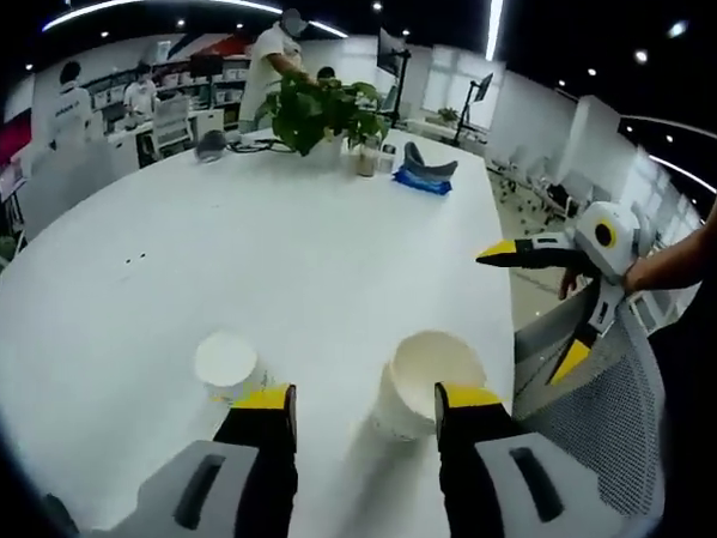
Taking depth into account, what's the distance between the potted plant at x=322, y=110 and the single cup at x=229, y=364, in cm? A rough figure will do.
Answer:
About 62 centimeters apart.
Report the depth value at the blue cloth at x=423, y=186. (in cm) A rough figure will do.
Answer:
Around 70 centimeters.
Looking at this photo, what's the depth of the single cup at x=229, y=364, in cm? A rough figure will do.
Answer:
Roughly 16 centimeters.
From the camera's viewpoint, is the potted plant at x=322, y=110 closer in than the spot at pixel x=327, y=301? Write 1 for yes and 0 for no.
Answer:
0
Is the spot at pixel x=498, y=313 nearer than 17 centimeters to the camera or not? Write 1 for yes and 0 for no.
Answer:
0
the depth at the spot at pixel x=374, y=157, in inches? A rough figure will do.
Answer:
Roughly 28 inches from the viewpoint.
